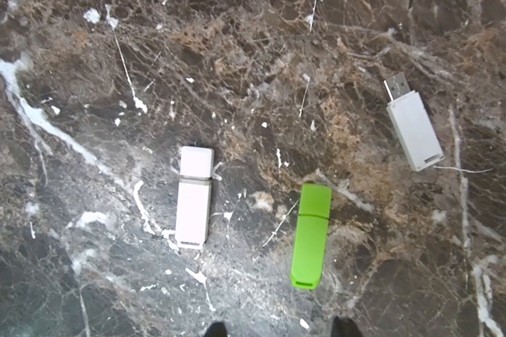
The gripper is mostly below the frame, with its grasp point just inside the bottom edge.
Am I, at my fingertips, closer than 300 millimetres to the bare-plugged usb drive at [411, 119]?

Yep

How far off is the green USB drive at [313, 213] from the hand's fingertips, in mm?

87

